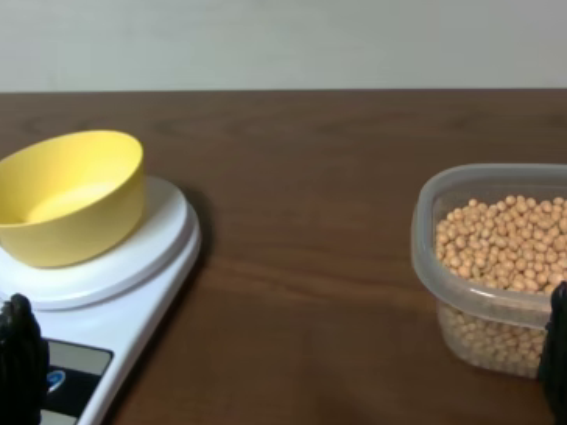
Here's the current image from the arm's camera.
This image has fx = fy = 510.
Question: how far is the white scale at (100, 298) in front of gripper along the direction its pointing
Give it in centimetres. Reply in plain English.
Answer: Along where the gripper points, the separation between its tips and the white scale at (100, 298) is 17.4 cm.

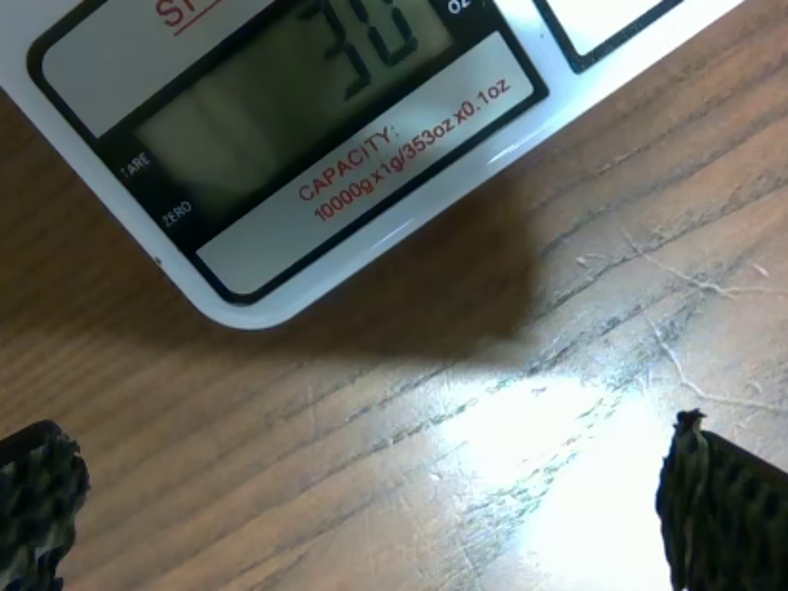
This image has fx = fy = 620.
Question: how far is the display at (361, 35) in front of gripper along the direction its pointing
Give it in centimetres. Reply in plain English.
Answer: Along where the gripper points, the separation between its tips and the display at (361, 35) is 3.6 cm.

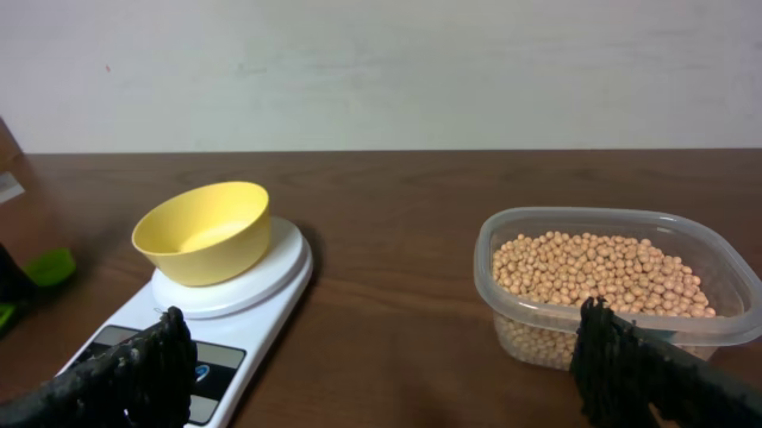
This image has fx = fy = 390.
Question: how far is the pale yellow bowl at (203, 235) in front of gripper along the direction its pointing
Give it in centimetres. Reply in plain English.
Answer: Along where the gripper points, the separation between its tips and the pale yellow bowl at (203, 235) is 26.4 cm.

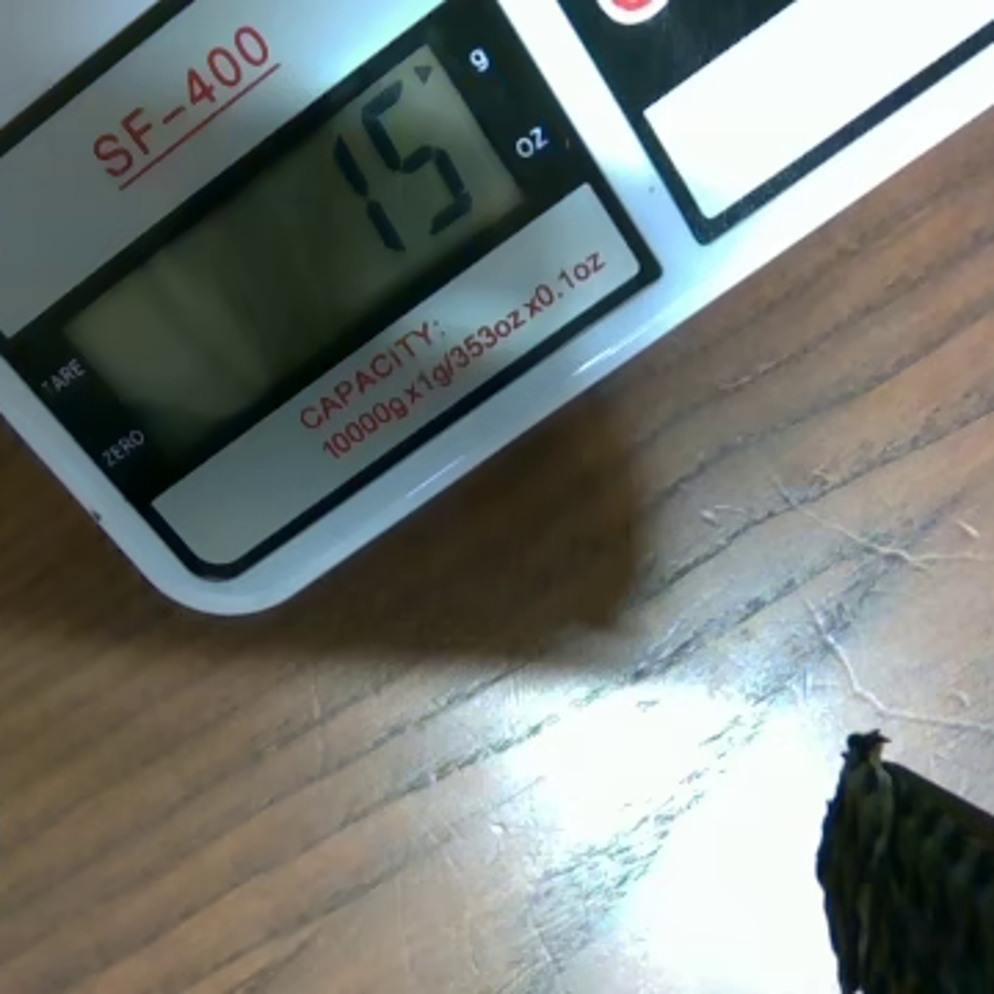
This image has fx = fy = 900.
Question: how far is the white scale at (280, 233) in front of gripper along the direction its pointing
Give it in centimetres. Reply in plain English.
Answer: Along where the gripper points, the separation between its tips and the white scale at (280, 233) is 3.4 cm.

